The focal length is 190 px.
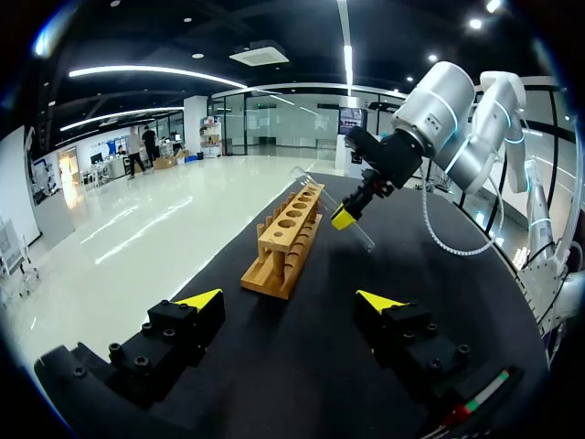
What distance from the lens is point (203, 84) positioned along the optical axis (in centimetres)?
419.8

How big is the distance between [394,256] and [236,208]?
253.2 cm

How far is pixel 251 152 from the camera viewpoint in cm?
602.6

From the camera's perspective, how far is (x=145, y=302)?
1014 mm

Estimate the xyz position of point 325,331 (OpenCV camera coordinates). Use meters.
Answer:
(0.033, 0.124, 0.194)

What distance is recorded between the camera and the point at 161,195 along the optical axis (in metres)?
3.10

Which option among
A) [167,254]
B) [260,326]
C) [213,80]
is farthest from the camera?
[213,80]

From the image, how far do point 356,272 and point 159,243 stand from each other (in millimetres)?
2159

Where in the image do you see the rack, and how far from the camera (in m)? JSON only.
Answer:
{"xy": [288, 240], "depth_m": 0.216}

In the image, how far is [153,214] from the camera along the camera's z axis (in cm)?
235.3

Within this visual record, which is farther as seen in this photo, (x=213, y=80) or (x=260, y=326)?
(x=213, y=80)

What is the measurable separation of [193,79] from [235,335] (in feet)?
20.09

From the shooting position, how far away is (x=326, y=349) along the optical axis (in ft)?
0.56

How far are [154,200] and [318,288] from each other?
377.0 centimetres

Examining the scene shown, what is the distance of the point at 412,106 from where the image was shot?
21.7 cm

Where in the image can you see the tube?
[365,236]

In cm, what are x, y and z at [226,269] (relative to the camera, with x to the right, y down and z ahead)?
(-11.3, 7.3, 28.7)

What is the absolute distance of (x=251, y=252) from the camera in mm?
332

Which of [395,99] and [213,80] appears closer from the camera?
[213,80]
